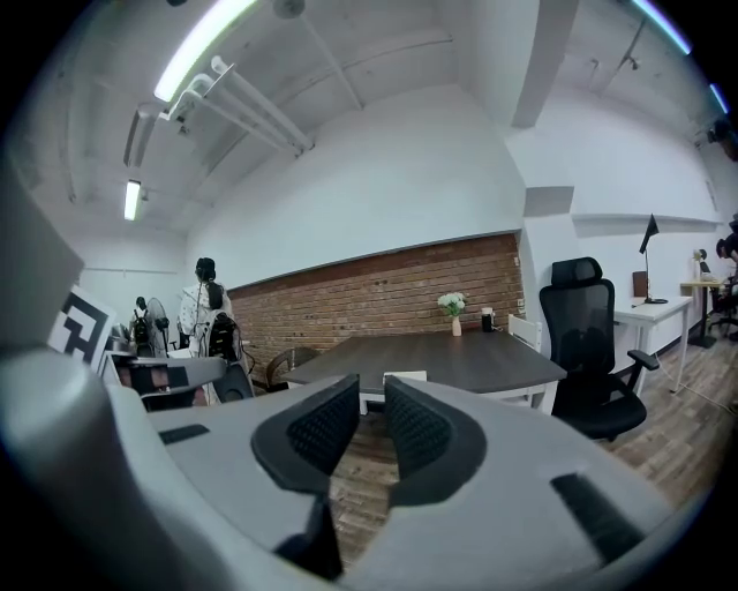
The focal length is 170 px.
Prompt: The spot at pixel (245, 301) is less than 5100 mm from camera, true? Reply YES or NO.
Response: YES

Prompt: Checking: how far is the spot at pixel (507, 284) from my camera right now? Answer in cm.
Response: 108.2 cm

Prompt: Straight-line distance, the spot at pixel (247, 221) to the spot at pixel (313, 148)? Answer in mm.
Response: 1212 mm

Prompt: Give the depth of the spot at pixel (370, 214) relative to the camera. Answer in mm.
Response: 1303 mm

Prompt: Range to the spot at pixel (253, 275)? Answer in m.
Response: 1.818 m

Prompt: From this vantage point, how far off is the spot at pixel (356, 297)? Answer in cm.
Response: 149.9 cm

